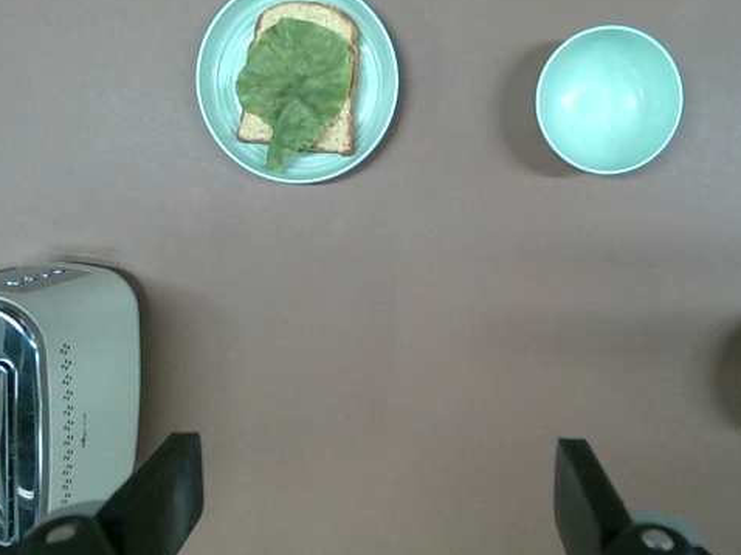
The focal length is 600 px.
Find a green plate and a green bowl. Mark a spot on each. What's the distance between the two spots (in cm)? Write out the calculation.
Green plate: pixel (228, 39), depth ≈ 59.8 cm
Green bowl: pixel (610, 96), depth ≈ 59.8 cm
Offset in the image plane ≈ 38.5 cm
Depth offset = 59.8 - 59.8 = 0.0 cm
Distance = √(offset in the image plane² + depth offset²) = √(38.5² + 0.0²) = 38.5 cm
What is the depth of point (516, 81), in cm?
60.6
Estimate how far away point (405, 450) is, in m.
0.650
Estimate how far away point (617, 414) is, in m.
0.639
